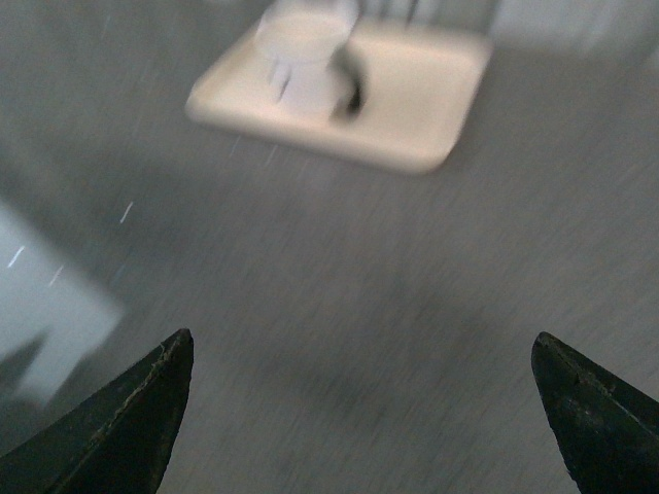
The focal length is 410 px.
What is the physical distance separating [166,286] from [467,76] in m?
0.398

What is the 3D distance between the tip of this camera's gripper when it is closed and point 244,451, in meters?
0.199

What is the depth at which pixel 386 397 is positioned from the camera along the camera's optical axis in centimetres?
27.2

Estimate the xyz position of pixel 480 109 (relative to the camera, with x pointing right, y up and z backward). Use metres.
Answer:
(0.161, 0.153, -0.437)

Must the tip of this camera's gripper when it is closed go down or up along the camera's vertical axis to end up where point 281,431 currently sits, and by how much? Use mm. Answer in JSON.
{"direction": "down", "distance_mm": 94}

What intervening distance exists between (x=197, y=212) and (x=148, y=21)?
41.6cm

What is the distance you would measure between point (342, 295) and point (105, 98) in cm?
40.3

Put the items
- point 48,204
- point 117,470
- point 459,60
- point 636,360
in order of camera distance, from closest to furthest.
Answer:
point 117,470 < point 636,360 < point 48,204 < point 459,60

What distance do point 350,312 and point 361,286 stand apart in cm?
2.4

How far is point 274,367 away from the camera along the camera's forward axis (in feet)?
0.947

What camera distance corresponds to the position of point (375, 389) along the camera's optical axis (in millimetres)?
275

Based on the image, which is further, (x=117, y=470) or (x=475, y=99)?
(x=475, y=99)

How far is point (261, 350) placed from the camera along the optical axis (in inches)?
11.69

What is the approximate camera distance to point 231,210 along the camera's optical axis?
379 millimetres

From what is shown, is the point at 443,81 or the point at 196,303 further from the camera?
the point at 443,81

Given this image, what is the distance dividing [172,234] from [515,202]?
307 millimetres

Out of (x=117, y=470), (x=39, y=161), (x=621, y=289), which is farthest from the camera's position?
(x=39, y=161)

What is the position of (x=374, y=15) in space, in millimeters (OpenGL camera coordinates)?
(62, 329, -566)

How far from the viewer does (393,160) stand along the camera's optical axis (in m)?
0.402

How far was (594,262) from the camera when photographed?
32.1 cm

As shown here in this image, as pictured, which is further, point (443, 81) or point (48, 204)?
point (443, 81)

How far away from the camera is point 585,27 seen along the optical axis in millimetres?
499

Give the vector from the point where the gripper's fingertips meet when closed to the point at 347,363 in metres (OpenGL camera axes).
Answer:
(0.004, -0.056, -0.187)

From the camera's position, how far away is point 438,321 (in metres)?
0.302

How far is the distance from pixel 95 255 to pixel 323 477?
0.266 m

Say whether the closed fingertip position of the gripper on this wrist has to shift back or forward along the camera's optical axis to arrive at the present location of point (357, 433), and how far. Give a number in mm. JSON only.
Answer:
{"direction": "forward", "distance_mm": 160}

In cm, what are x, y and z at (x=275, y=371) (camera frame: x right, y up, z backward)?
(-3.8, -8.4, -28.7)
